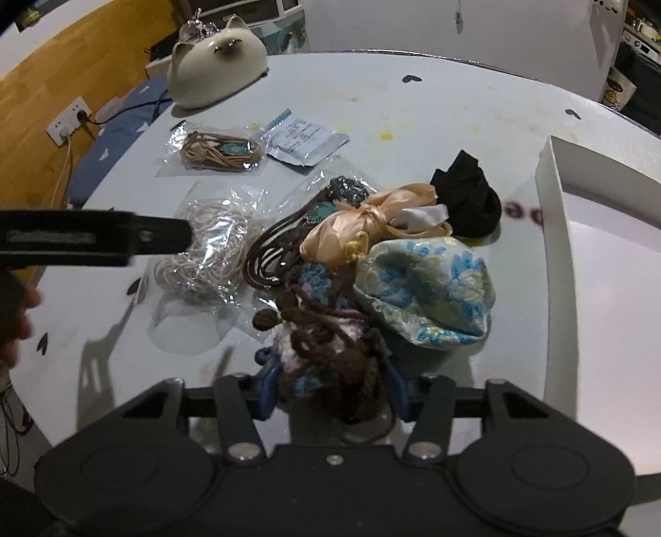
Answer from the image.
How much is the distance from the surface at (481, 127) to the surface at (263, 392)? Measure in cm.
35.4 cm.
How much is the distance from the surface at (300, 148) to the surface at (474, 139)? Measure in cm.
18.9 cm.
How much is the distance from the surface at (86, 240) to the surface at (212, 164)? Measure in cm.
24.5 cm.
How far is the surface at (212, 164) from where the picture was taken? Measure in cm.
30.5 cm.
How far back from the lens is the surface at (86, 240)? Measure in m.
0.094 m.
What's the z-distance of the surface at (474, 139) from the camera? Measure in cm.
28.5 cm.
